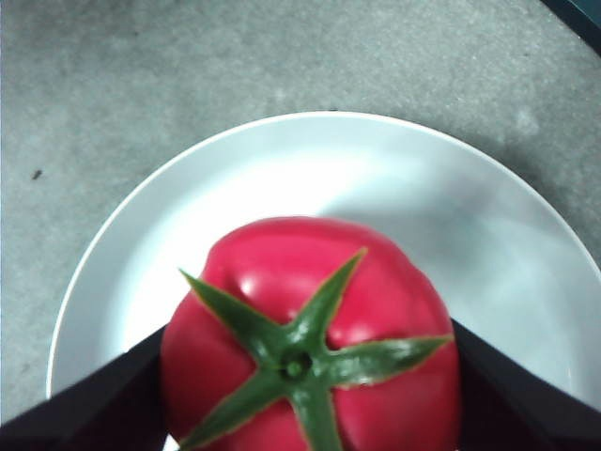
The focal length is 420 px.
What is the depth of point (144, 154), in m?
0.17
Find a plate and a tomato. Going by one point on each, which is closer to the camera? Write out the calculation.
Plate: pixel (512, 272), depth ≈ 14.1 cm
Tomato: pixel (272, 265), depth ≈ 8.8 cm
Depths: 8.8 < 14.1
Answer: tomato
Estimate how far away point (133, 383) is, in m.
0.09
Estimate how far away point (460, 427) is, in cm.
9.3
